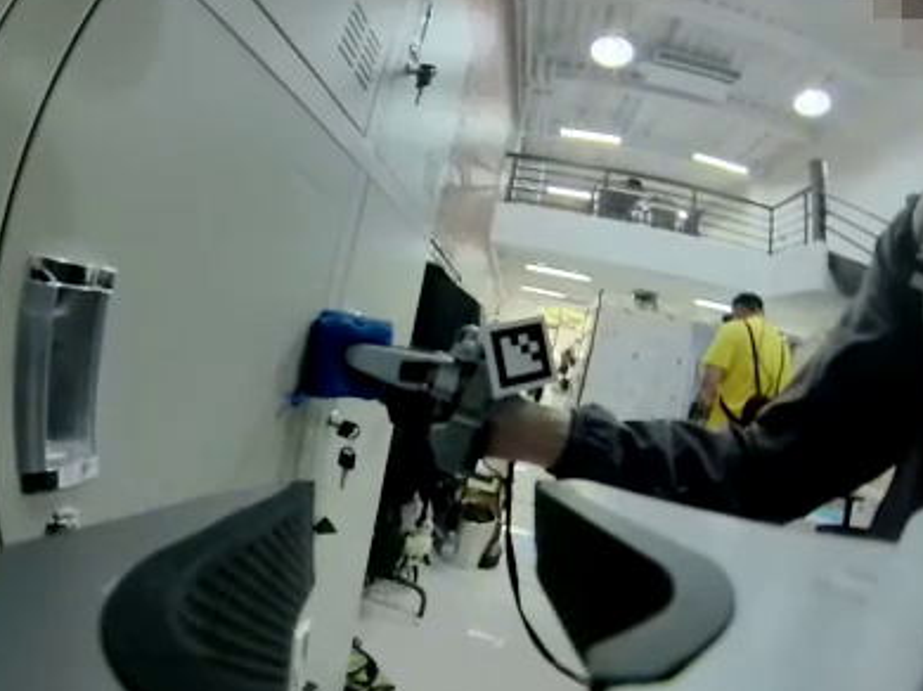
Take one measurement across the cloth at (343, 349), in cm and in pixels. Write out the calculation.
Real size ≈ 7.6 cm
Edge pixels: (337, 395), (348, 313)
Size in pixels = sqrt((348 - 337)^2 + (395 - 313)^2) = 83 px
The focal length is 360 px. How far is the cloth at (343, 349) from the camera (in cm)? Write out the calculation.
Depth = focal length * real size / size in pixels = 360 * 7.6 / 83 = 33.0 cm
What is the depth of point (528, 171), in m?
4.236
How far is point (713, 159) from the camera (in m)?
4.056
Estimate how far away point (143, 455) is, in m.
0.166
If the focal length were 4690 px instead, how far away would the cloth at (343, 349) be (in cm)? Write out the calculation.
Depth = focal length * real size / size in pixels = 4690 * 7.6 / 83 = 429.4 cm
